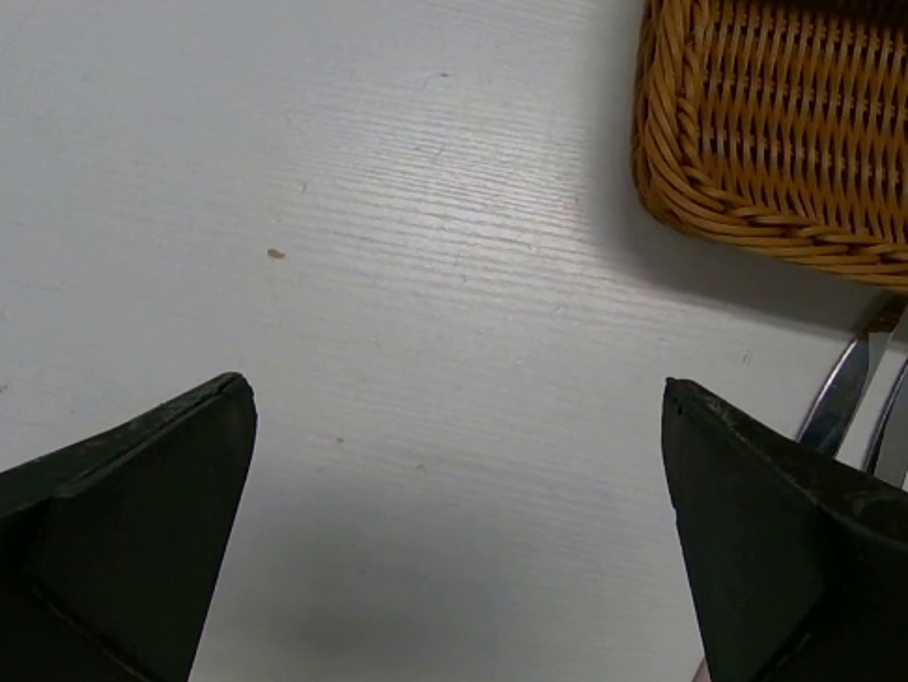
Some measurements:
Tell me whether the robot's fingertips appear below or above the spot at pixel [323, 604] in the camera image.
above
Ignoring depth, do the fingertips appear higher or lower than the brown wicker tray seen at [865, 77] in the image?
lower
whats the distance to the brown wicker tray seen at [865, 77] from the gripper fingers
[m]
0.259 m
